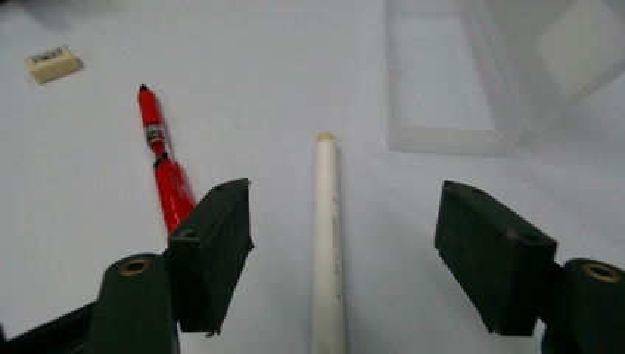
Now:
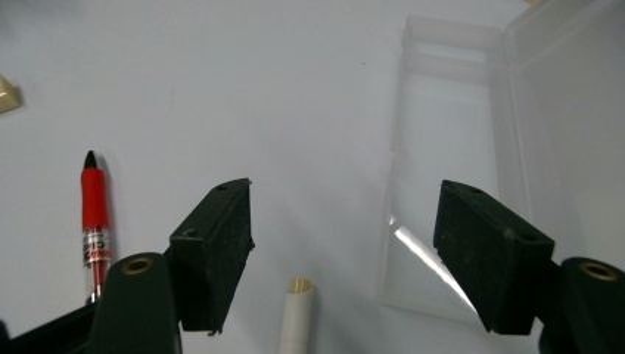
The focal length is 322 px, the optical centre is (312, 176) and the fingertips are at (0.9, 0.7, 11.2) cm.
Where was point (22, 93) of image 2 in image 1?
[82, 61]
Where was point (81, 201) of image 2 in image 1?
[140, 111]
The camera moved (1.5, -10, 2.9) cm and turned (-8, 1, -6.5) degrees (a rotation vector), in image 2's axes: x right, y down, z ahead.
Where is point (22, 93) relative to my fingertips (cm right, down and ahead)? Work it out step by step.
Same point in image 1: (82, 61)
Lens distortion: small
Corrected for the turn = (82, 61) rotated by (8, -1, 6.5) degrees = (75, -23)
Disparity in y = -23 − 93 = -116 px
Pixels from centre = -23 − 176 = -199 px
Depth = (focal length × move down − pixels from centre × move ahead) / disparity = (322 × (-10) − (-199) × 2.9) / (-116) = (-3220 − (-577.1)) / (-116) = -2642.9 / (-116) = 22.8 cm
Right of the camera ≈ -20.7 cm
Down from the camera ≈ -6.0 cm
Offset = (right, down, depth) − fingertips = (-20.7, -6.0, 22.8) − (0.9, 0.7, 11.2) = (-21.6, -6.7, 11.6) cm
Between the fingers? no
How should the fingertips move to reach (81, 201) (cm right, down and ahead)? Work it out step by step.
Same point in image 1: (140, 111)
Lens distortion: small
Corrected for the turn = (140, 111) rotated by (8, -1, 6.5) degrees = (137, 41)
Disparity in y = 41 − 201 = -160 px
Pixels from centre = 41 − 176 = -135 px
Depth = (focal length × move down − pixels from centre × move ahead) / disparity = (322 × (-10) − (-135) × 2.9) / (-160) = (-3220 − (-391.5)) / (-160) = -2828.5 / (-160) = 17.7 cm
Right of the camera = (x − centre x) × depth / focal length = (81 − 312) × 17.7 / 322 = -12.7 cm
Down from the camera = (y − centre y) × depth / focal length = (201 − 176) × 17.7 / 322 = 1.4 cm
Offset = (right, down, depth) − fingertips = (-12.7, 1.4, 17.7) − (0.9, 0.7, 11.2) = (-13.6, 0.7, 6.5) cm
Between the fingers? no
